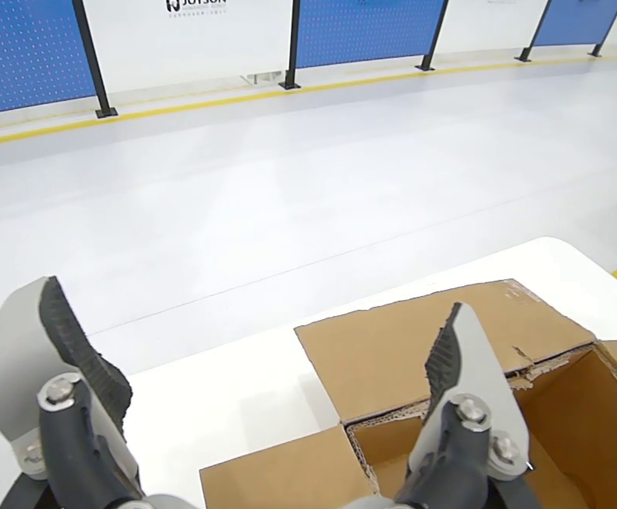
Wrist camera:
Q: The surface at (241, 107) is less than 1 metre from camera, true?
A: no
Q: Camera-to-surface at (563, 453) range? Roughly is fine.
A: 0.4 metres
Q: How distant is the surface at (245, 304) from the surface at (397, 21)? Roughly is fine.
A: 2.9 metres
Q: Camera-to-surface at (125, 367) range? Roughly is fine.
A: 1.1 metres
